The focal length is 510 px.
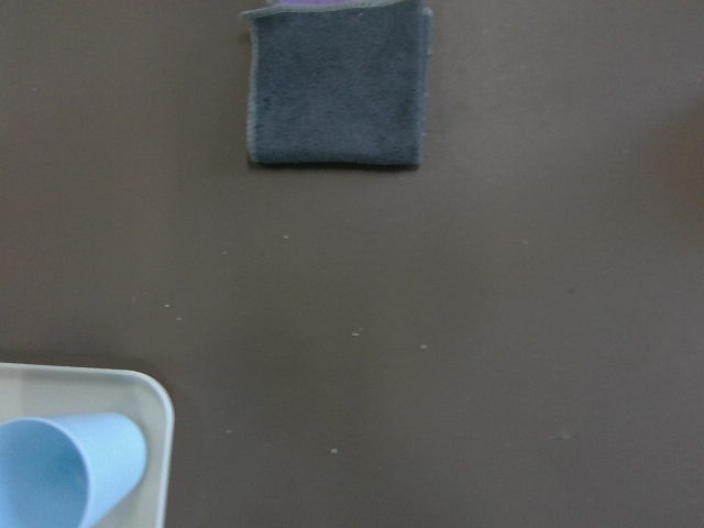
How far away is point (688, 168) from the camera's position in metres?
0.34

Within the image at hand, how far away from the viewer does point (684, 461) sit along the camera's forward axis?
319 millimetres

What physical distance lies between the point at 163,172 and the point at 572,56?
0.31 metres

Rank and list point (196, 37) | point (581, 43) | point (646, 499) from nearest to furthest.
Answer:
point (646, 499), point (581, 43), point (196, 37)

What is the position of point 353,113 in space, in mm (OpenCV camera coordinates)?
(0, -105, 358)

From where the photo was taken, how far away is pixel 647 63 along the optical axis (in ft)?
1.17

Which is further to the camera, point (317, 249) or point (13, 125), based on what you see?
point (13, 125)

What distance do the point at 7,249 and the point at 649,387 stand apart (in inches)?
18.04

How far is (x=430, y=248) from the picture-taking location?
13.81 inches

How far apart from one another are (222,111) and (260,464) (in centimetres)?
25.2

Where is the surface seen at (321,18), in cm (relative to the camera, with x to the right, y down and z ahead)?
(-2.3, -17.8, 37.1)

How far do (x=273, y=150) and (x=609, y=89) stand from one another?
0.24 metres

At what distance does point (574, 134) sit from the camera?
0.35 meters

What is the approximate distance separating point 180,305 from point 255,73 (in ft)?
0.57

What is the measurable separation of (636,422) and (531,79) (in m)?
0.24

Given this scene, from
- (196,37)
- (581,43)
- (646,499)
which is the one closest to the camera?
(646,499)

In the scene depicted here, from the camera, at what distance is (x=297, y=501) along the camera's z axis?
335 mm

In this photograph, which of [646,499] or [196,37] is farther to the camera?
[196,37]

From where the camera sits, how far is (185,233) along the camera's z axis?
0.37 metres

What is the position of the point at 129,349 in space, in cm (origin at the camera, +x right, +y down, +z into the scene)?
(-15.7, 6.1, 35.7)

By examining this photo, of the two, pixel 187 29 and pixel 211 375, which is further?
pixel 187 29

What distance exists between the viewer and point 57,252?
0.37 meters

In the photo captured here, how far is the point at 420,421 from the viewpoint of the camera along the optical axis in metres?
0.34
